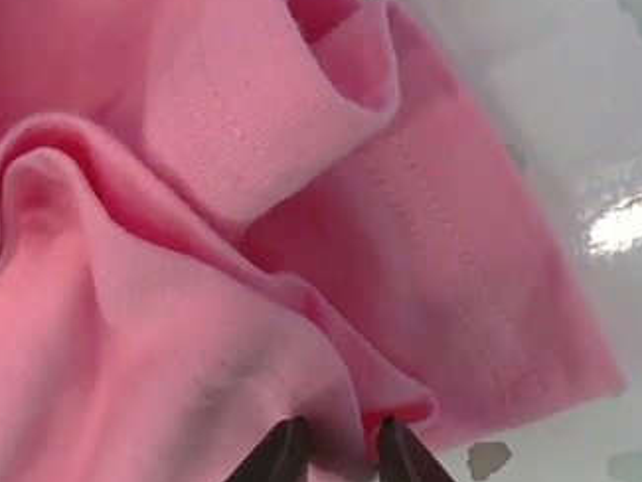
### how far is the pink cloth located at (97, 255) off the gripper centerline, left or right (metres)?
With respect to the gripper tips, the lateral displacement of the pink cloth located at (97, 255) is 0.040 metres to the left.

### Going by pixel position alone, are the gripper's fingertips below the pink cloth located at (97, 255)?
Yes.

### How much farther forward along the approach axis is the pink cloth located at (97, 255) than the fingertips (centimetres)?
The gripper's remaining advance to be level with the pink cloth located at (97, 255) is 1.3 centimetres.

